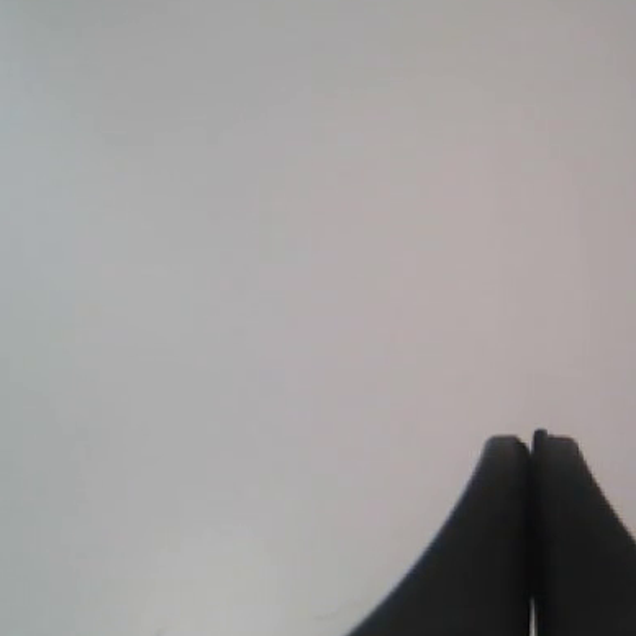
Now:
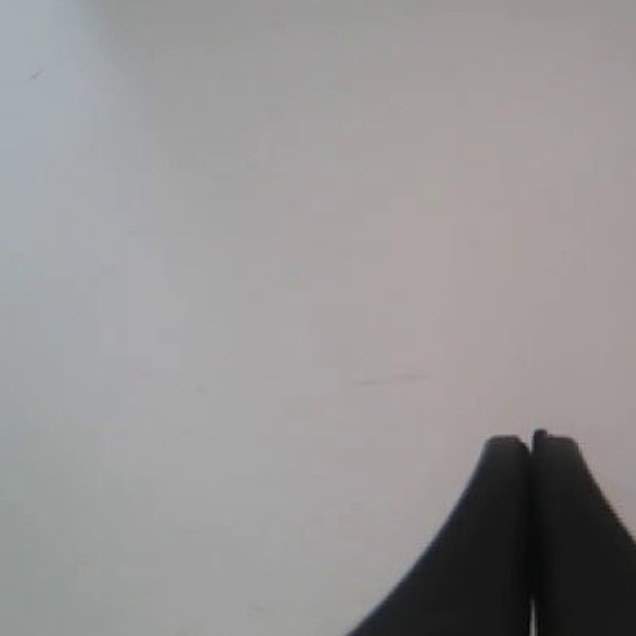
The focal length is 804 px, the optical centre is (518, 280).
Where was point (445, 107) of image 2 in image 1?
[379, 239]
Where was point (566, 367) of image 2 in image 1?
hidden
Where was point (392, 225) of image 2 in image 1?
[340, 416]
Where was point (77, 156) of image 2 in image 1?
out of view
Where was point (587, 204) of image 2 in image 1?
[531, 375]
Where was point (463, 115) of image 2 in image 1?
[399, 251]
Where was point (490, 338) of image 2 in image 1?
hidden
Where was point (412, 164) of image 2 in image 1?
[352, 327]
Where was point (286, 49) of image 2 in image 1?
[200, 157]
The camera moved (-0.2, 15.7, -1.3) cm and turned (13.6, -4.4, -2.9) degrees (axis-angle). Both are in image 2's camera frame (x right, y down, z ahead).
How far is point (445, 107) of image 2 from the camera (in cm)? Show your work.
In image 1: (379, 239)
Lens distortion: small
With the camera's turn undone = (379, 239) rotated by (-13.6, 4.4, 2.9) degrees = (438, 426)
Disparity in y = 426 − 107 = 319 px
Pixels from centre = 426 − 280 = 146 px
Depth = (focal length × move down − pixels from centre × move ahead) ÷ disparity = (804 × 15.7 − 146 × (-1.3)) ÷ 319 = (12622.8 − (-189.8)) ÷ 319 = 12812.6 ÷ 319 = 40.2 cm
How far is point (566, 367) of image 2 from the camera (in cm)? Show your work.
In image 1: hidden, so can't triangulate
Depth by eye ≈ 27.9 cm
